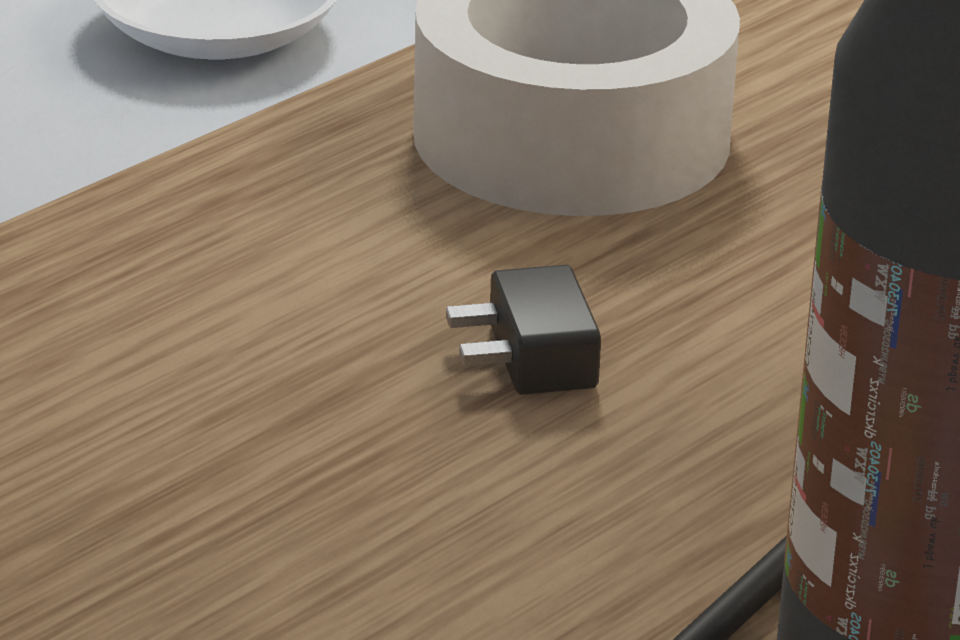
[request] How far does the surface at column 780, row 379 lie from the point of view of this shot (millimetres)?
[reply] around 921 mm
[request] Is the surface at column 474, row 138 at a shallower depth than the surface at column 92, row 633?
[reply] no
[request] distance from camera to the charger at column 535, row 330 (millimetres)?
[reply] around 901 mm
